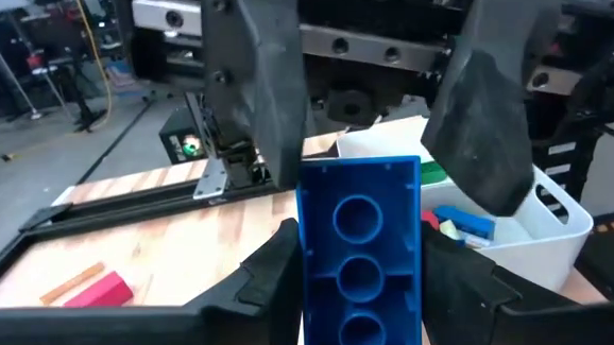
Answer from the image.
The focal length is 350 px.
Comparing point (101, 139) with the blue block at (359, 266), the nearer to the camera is the blue block at (359, 266).
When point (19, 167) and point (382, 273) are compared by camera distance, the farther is point (19, 167).
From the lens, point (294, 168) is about 2.9in away.
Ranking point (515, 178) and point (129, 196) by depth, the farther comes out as point (129, 196).
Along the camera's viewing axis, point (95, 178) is 111.3in out.
